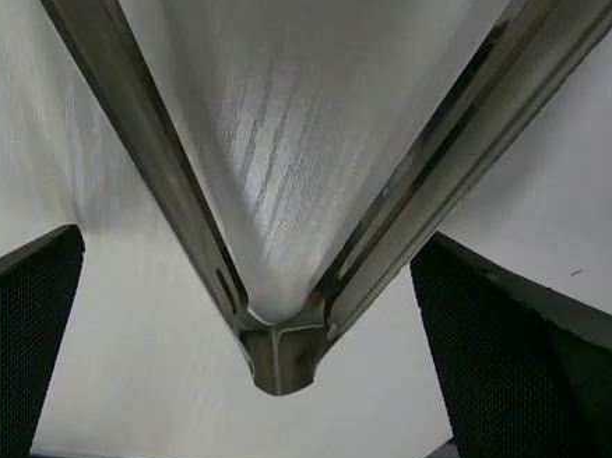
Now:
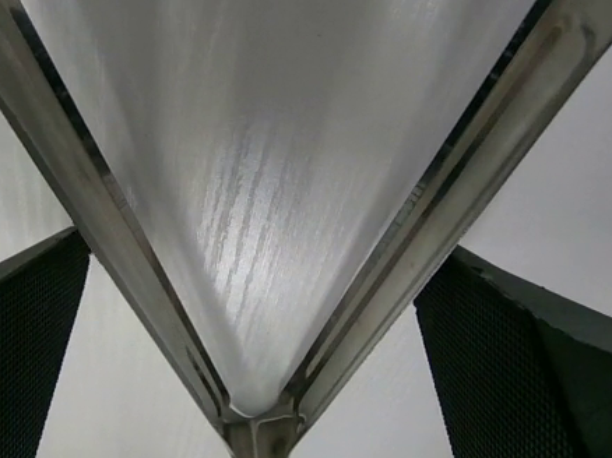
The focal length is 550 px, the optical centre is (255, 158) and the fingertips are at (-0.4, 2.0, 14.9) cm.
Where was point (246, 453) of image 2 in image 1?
[266, 363]
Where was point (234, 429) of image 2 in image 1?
[252, 337]
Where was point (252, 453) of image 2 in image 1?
[272, 364]
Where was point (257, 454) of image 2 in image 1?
[278, 366]
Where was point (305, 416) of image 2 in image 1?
[335, 325]
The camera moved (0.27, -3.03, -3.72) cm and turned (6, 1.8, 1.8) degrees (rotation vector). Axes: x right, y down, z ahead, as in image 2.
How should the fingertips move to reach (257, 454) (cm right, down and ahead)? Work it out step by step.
Same point in image 1: (278, 366)
Lens distortion: too large to triangulate
Estimated depth ≈ 19.5 cm
Right of the camera = (x - centre x) × depth / focal length = (257 - 255) × 19.5 / 550 = 0.1 cm
Down from the camera = (y - centre y) × depth / focal length = (454 - 158) × 19.5 / 550 = 10.5 cm
Offset = (right, down, depth) - fingertips = (0.1, 10.5, 19.5) - (-0.4, 2.0, 14.9) = (0.5, 8.5, 4.6) cm
Would closing now pinch that exact spot? no
